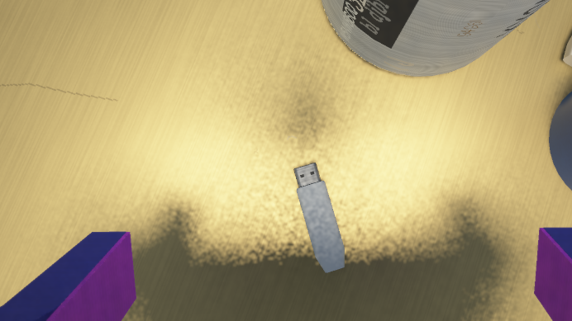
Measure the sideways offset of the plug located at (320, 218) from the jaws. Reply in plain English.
The lateral offset of the plug located at (320, 218) from the gripper fingertips is 0.5 centimetres to the left.
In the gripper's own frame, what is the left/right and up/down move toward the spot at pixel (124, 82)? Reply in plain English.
Lining up the fingers on the spot at pixel (124, 82) means moving them 7.6 centimetres to the left and 2.8 centimetres up.
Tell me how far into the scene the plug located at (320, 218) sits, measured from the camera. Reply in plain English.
Seen from the camera, the plug located at (320, 218) lies at a depth of 18.8 centimetres.
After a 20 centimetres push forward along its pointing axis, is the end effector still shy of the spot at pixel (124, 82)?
No
